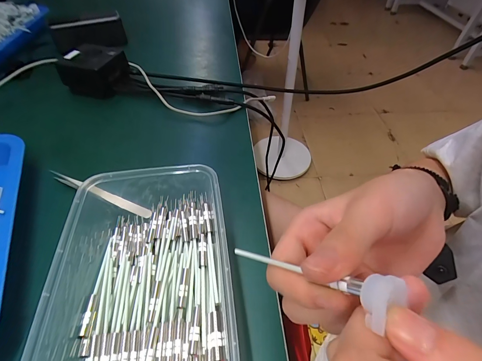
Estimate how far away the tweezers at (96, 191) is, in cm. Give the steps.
Edge pixels: (50, 171), (151, 215)
Real size across the line of sight ≈ 11.7 cm
Apparent size = √((151 − 50)² + (215 − 171)²) = 110 px
Focal length ≈ 270 px
Distance = focal length × real size ÷ apparent size = 270 × 11.7 ÷ 110 = 28.7 cm
